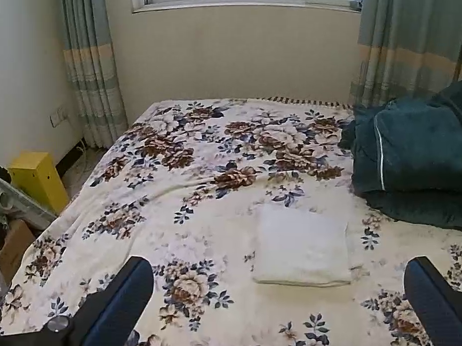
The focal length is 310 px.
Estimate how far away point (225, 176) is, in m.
1.07
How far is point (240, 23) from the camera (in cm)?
151.6
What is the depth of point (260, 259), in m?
0.80
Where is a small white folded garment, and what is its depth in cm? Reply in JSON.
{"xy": [302, 253], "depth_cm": 82.1}
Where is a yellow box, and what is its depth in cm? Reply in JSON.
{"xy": [39, 180], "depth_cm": 132.6}
